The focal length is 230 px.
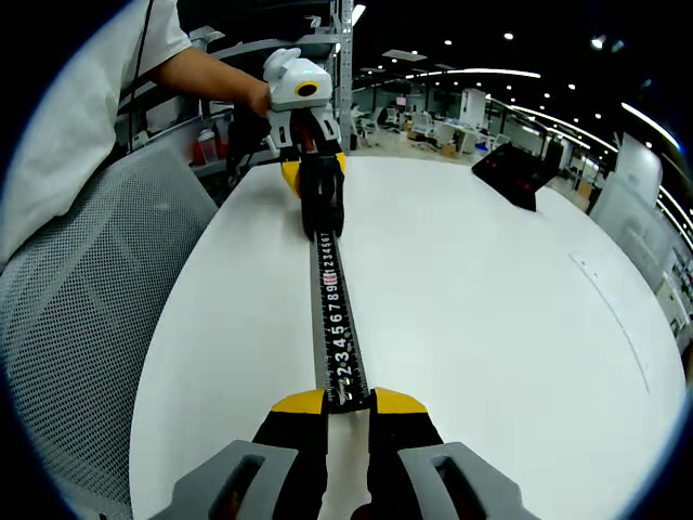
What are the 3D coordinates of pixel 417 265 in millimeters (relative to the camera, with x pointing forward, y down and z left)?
(219, -9, -67)

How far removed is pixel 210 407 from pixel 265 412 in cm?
4.1

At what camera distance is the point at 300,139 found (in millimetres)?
284

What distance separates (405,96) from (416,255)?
6167 millimetres

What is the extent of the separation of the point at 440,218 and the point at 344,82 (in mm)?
893

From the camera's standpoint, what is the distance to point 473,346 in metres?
0.15

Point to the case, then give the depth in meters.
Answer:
(322,195), 0.230 meters

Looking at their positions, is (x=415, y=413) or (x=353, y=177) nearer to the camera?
(x=415, y=413)

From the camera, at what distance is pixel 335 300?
17.6 centimetres

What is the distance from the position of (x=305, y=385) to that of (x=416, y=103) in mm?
6344

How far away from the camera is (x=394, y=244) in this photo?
245 millimetres

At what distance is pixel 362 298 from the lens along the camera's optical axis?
0.616 feet

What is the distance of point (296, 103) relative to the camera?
0.24m

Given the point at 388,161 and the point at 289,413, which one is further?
the point at 388,161

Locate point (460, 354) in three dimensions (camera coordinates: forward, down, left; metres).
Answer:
(0.149, 0.059, -0.082)

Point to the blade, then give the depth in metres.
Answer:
(334, 326), 0.158 metres

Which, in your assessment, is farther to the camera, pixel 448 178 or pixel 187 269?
pixel 448 178

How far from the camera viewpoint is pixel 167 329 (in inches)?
6.02

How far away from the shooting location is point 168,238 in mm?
237
